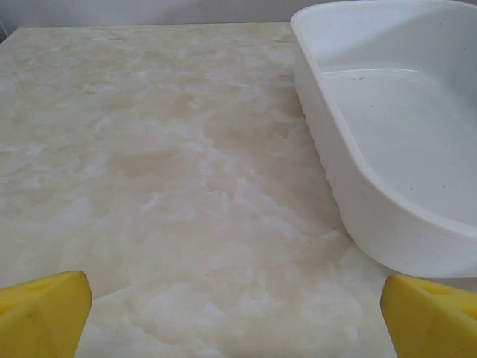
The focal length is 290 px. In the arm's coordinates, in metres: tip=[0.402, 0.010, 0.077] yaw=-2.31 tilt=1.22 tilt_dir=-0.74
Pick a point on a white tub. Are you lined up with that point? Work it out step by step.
White tub: at (357, 186)
Spot straight below the gripper: (232, 345)
Error right in the picture: about 0.057 m
Error up in the picture: about 0.055 m
Picture right, in the arm's axes = (cos(yaw), sin(yaw)) = (cos(-2.31), sin(-2.31)) = (-0.674, -0.739)
Picture up, in the arm's axes = (-sin(yaw), cos(yaw)) = (0.739, -0.674)
Move = error right * picture right + error up * picture up = 0.057 * (-0.674, -0.739) + 0.055 * (0.739, -0.674) = (0.002, -0.079) m
Goal = tip + move = (0.402, 0.010) + (0.002, -0.079) = (0.404, -0.069) m
Distance to move = sqrt(0.002^2 + (-0.079)^2) = 0.079 m
Lined up (within 0.02 m)? 0.079 >= 0.02, so no
